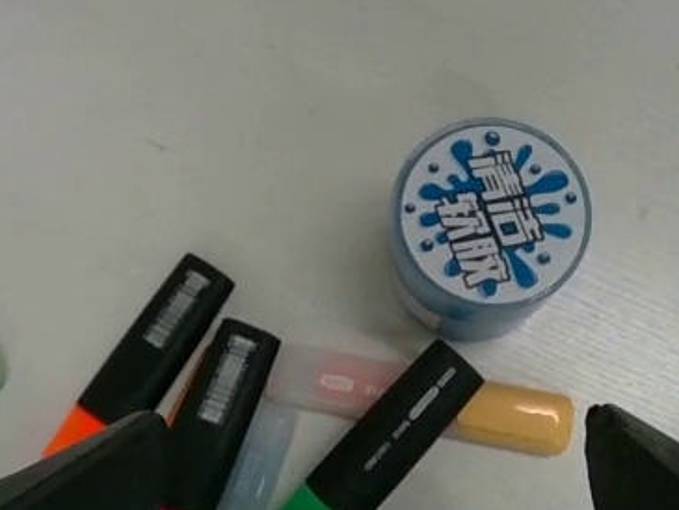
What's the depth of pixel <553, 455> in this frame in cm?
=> around 26.6 cm
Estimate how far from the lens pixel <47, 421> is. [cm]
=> around 29.4 cm
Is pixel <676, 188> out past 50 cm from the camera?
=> no
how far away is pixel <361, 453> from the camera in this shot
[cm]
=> around 25.9 cm
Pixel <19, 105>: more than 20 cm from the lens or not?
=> yes
